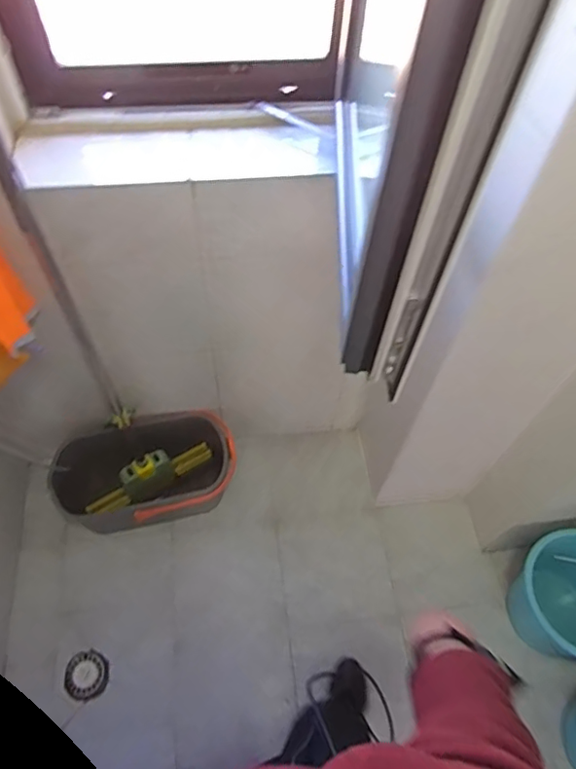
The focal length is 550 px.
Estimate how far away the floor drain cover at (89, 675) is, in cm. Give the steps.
Edge pixels: (86, 649), (86, 702)
True span ≈ 12.8 cm
Span in pixels = 702 - 649 = 53 px
Distance = focal length × true span / span in pixels = 550 × 12.8 / 53 = 132.8 cm
